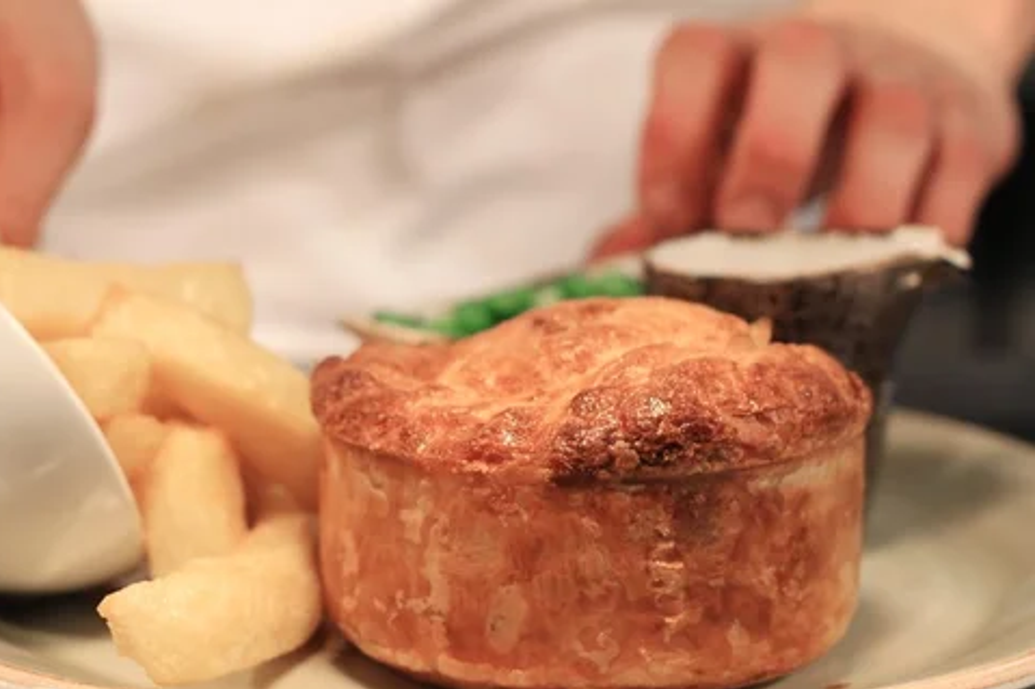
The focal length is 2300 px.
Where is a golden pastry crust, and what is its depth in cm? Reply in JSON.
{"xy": [595, 398], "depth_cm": 43.2}
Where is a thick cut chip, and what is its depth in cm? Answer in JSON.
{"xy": [91, 281], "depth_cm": 49.4}
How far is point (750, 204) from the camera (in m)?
0.623
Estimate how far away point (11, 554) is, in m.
0.488
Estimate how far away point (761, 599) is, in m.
0.440
